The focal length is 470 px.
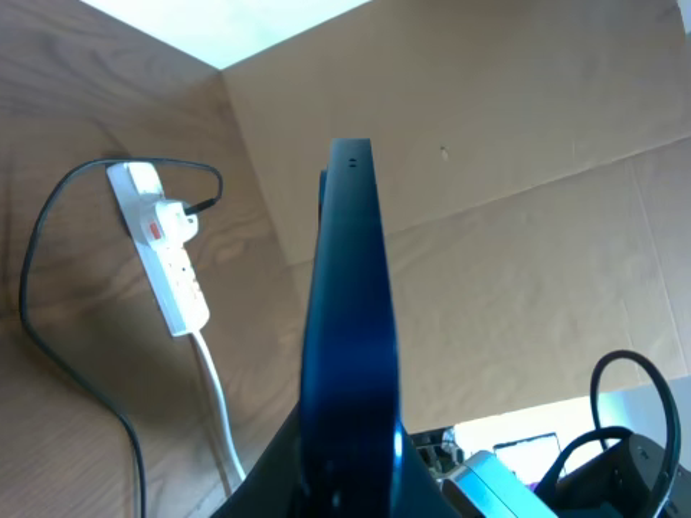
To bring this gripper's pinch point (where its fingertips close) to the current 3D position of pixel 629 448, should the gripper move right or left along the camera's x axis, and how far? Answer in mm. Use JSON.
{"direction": "right", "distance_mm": 150}

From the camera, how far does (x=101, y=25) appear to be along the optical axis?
59.5 centimetres

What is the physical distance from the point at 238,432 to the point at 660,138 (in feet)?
2.676

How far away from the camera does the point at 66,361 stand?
400 mm

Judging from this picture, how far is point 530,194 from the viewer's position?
0.842 m

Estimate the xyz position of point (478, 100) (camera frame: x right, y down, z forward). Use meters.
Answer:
(0.238, -0.284, 0.832)

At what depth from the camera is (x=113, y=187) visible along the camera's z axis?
1.699ft

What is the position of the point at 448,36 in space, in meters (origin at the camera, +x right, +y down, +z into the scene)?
(0.182, -0.394, 0.824)

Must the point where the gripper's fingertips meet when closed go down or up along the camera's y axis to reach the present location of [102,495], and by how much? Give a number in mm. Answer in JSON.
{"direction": "down", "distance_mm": 166}

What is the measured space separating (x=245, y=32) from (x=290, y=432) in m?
0.864

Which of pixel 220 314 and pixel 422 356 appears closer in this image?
pixel 220 314

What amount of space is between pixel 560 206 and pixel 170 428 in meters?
0.719

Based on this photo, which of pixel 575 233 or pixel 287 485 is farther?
pixel 575 233

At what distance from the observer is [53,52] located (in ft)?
1.631

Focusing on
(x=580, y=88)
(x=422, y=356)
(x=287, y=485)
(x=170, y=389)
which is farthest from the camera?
(x=422, y=356)

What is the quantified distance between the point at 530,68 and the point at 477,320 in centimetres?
46.6

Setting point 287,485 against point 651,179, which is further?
point 651,179

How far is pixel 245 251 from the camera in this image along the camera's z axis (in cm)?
80.7

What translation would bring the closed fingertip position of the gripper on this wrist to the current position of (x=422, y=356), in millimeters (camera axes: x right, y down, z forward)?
(156, 163, 851)

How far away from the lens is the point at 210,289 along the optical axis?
0.659m

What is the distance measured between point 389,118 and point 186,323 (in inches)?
21.41

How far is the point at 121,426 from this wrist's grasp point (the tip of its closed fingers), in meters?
0.417

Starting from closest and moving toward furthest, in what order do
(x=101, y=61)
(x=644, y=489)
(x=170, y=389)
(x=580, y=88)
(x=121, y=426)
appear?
1. (x=644, y=489)
2. (x=121, y=426)
3. (x=170, y=389)
4. (x=101, y=61)
5. (x=580, y=88)

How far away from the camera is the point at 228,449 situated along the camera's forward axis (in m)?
0.581

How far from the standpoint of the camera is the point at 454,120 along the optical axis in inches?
33.38

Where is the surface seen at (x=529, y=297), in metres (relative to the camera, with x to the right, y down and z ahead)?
(0.346, 0.072, 0.876)

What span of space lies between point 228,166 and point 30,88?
399 millimetres
